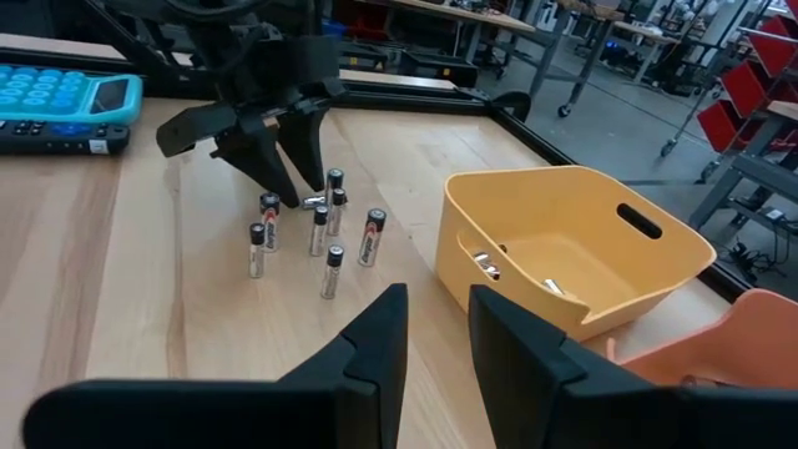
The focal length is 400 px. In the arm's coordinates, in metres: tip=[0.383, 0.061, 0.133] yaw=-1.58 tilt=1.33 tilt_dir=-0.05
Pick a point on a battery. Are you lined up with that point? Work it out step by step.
Battery: at (375, 218)
Going straight down, the gripper lands: below the picture
Error right in the picture ≈ -0.015 m
Error up in the picture ≈ 0.173 m
Picture right, in the arm's axes = (cos(yaw), sin(yaw)) = (cos(-1.58), sin(-1.58)) = (-0.009, -1.000)
Picture up, in the arm's axes = (-sin(yaw), cos(yaw)) = (1.000, -0.009)
Move = error right * picture right + error up * picture up = -0.015 * (-0.009, -1.000) + 0.173 * (1.000, -0.009) = (0.173, 0.013) m
Target = tip + move = (0.383, 0.061) + (0.173, 0.013) = (0.556, 0.074) m
Distance to move = sqrt(0.173^2 + 0.013^2) = 0.173 m
Lined up (within 0.02 m)? 0.173 >= 0.02, so no
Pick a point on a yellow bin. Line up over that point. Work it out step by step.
Yellow bin: at (586, 235)
Going straight down, the gripper lands: below the picture
Error right in the picture ≈ 0.199 m
Error up in the picture ≈ 0.249 m
Picture right, in the arm's axes = (cos(yaw), sin(yaw)) = (cos(-1.58), sin(-1.58)) = (-0.009, -1.000)
Picture up, in the arm's axes = (-sin(yaw), cos(yaw)) = (1.000, -0.009)
Move = error right * picture right + error up * picture up = 0.199 * (-0.009, -1.000) + 0.249 * (1.000, -0.009) = (0.247, -0.201) m
Target = tip + move = (0.383, 0.061) + (0.247, -0.201) = (0.630, -0.140) m
Distance to move = sqrt(0.247^2 + (-0.201)^2) = 0.318 m
Lined up before the move (within 0.02 m)? 0.318 >= 0.02, so no
